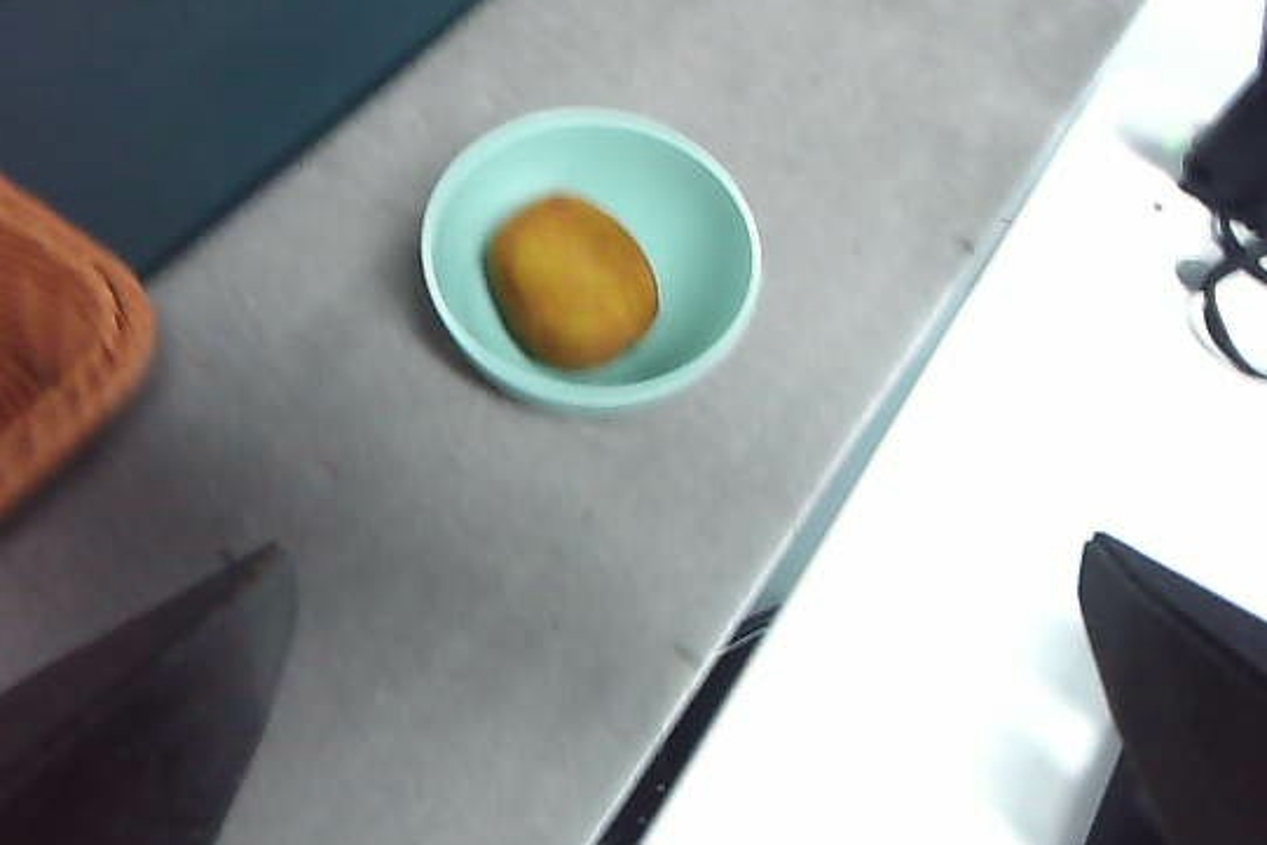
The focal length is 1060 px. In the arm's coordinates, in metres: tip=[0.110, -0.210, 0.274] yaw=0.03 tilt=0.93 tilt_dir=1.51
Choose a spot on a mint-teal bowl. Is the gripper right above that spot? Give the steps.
Mint-teal bowl: pixel (715, 207)
Going straight down, the gripper lands at: (595, 833)
Gap right in the picture ≈ 0.033 m
Gap up in the picture ≈ 0.216 m
Picture right, in the arm's axes = (cos(yaw), sin(yaw)) = (cos(0.03), sin(0.03)) = (1.000, 0.030)
Picture up, in the arm's axes = (-sin(yaw), cos(yaw)) = (-0.030, 1.000)
Move = gap right × picture right + gap up × picture up = 0.033 × (1.000, 0.030) + 0.216 × (-0.030, 1.000) = (0.027, 0.217) m
Goal = tip + move = (0.110, -0.210) + (0.027, 0.217) = (0.137, 0.007) m
Distance to move = √(0.027² + 0.217²) = 0.219 m
Lined up (within 0.02 m)? 0.219 ≥ 0.02, so no
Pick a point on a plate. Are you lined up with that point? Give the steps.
Plate: pixel (207, 5)
Going straight down, the gripper lands at: (595, 833)
Gap right in the picture ≈ -0.186 m
Gap up in the picture ≈ 0.323 m
Picture right, in the arm's axes = (cos(yaw), sin(yaw)) = (cos(0.03), sin(0.03)) = (1.000, 0.030)
Picture up, in the arm's axes = (-sin(yaw), cos(yaw)) = (-0.030, 1.000)
Move = gap right × picture right + gap up × picture up = -0.186 × (1.000, 0.030) + 0.323 × (-0.030, 1.000) = (-0.196, 0.317) m
Goal = tip + move = (0.110, -0.210) + (-0.196, 0.317) = (-0.086, 0.107) m
Distance to move = √((-0.196)² + 0.317²) = 0.373 m
Lined up (within 0.02 m)? 0.373 ≥ 0.02, so no
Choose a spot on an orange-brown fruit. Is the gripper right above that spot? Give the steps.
Orange-brown fruit: pixel (574, 279)
Going straight down, the gripper lands at: (595, 833)
Gap right in the picture ≈ -0.019 m
Gap up in the picture ≈ 0.176 m
Picture right, in the arm's axes = (cos(yaw), sin(yaw)) = (cos(0.03), sin(0.03)) = (1.000, 0.030)
Picture up, in the arm's axes = (-sin(yaw), cos(yaw)) = (-0.030, 1.000)
Move = gap right × picture right + gap up × picture up = -0.019 × (1.000, 0.030) + 0.176 × (-0.030, 1.000) = (-0.024, 0.175) m
Goal = tip + move = (0.110, -0.210) + (-0.024, 0.175) = (0.086, -0.035) m
Distance to move = √((-0.024)² + 0.175²) = 0.177 m
Lined up (within 0.02 m)? 0.177 ≥ 0.02, so no
